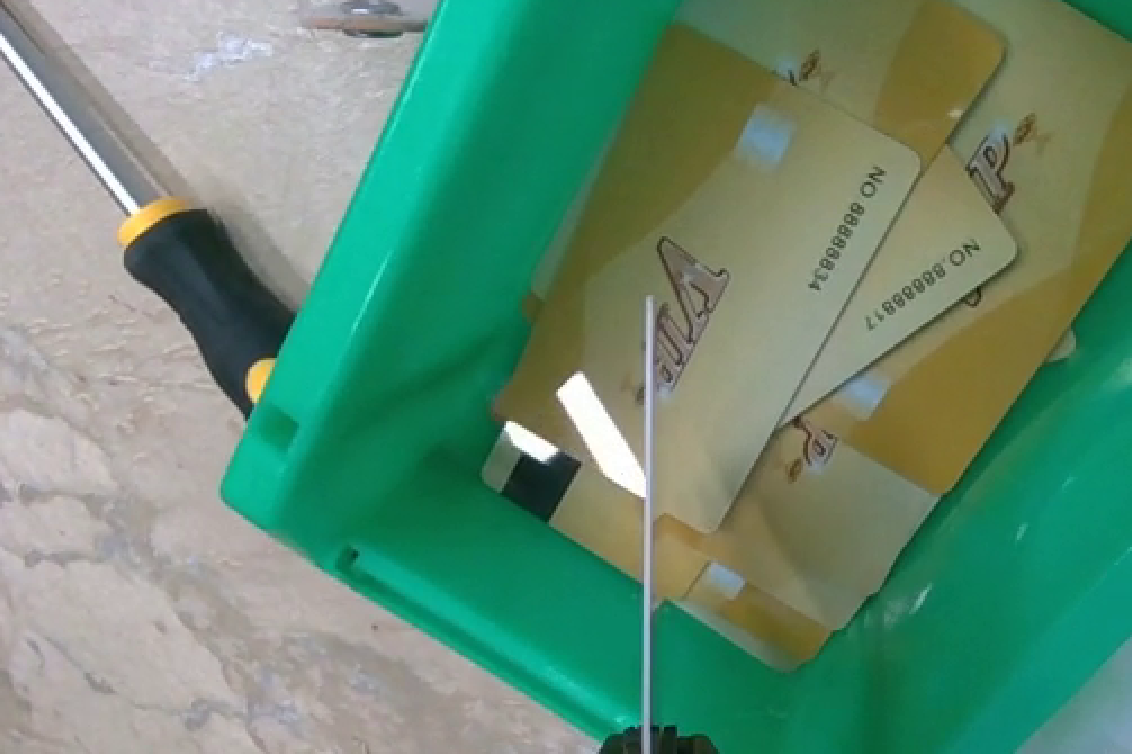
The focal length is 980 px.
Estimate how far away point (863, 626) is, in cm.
20.6
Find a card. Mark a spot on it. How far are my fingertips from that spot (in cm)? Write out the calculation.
Where the fingertips would meet: pixel (662, 697), depth ≈ 14.8 cm
Card: pixel (752, 185), depth ≈ 18.1 cm
Forward = object depth - fingertip depth = 18.1 - 14.8 = 3.3 cm
Right of the fingertips ≈ 1.6 cm
Down from the fingertips ≈ -8.9 cm
Total distance = √(forward² + right² + down²) = √(3.3² + 1.6² + (-8.9)²) = 9.6 cm
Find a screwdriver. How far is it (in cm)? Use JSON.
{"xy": [183, 262], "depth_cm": 20.6}
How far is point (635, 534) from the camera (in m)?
0.219
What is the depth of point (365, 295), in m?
0.130
